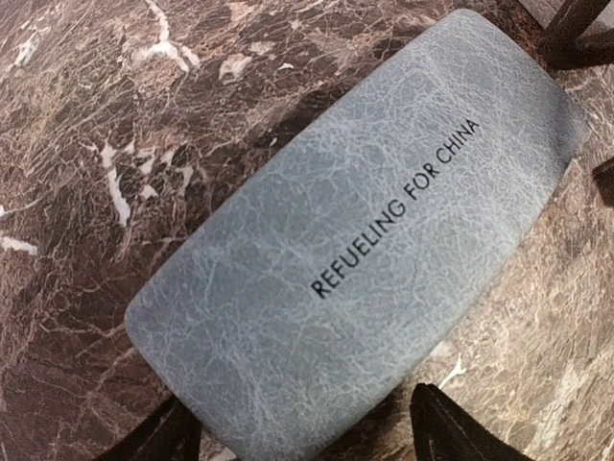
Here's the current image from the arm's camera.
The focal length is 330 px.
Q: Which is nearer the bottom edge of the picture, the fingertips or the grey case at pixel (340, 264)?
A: The fingertips.
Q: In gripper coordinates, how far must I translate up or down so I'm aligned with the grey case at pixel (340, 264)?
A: Up by 0.048m.
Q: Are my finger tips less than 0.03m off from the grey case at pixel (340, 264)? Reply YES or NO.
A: NO.
